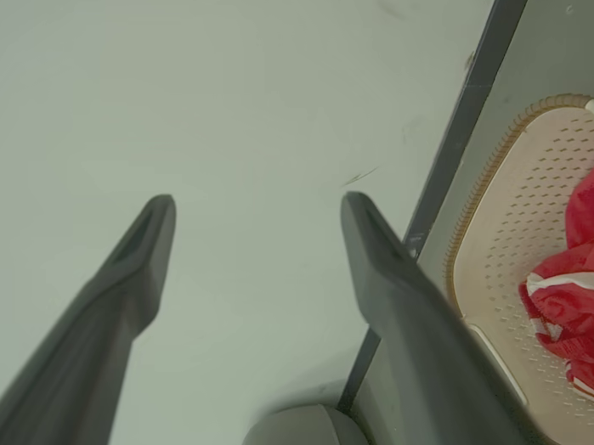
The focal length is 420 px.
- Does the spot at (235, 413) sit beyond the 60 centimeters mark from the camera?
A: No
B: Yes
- B
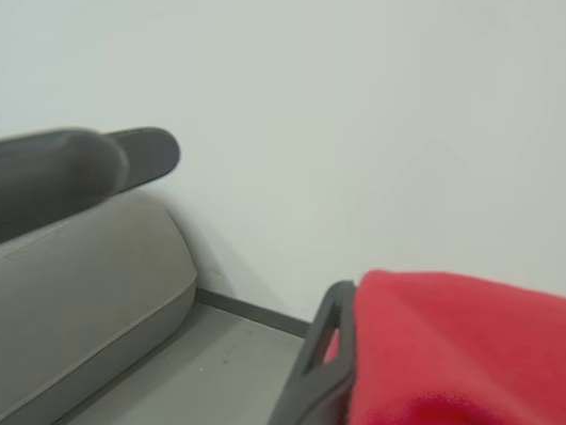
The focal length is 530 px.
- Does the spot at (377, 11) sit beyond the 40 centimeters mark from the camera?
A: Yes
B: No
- A
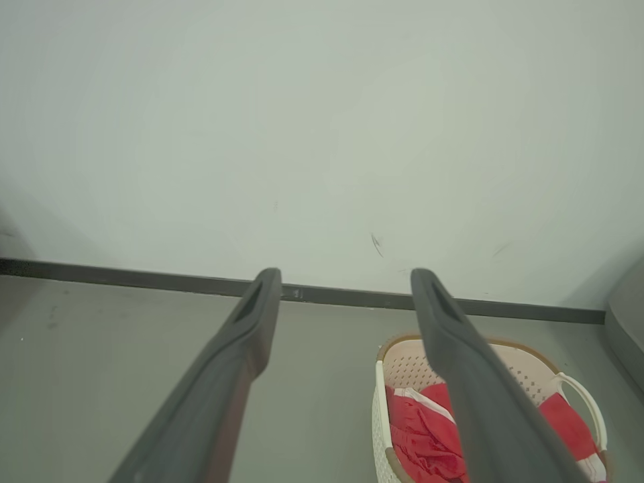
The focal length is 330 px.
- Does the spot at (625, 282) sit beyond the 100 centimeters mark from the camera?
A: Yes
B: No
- B
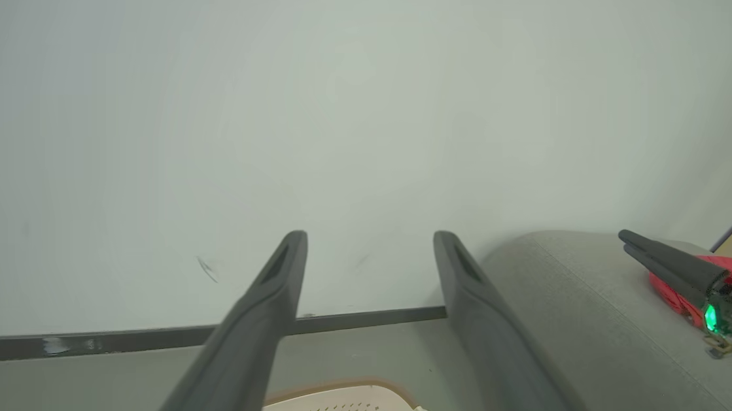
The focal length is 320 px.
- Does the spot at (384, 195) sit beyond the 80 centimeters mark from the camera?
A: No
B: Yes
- A
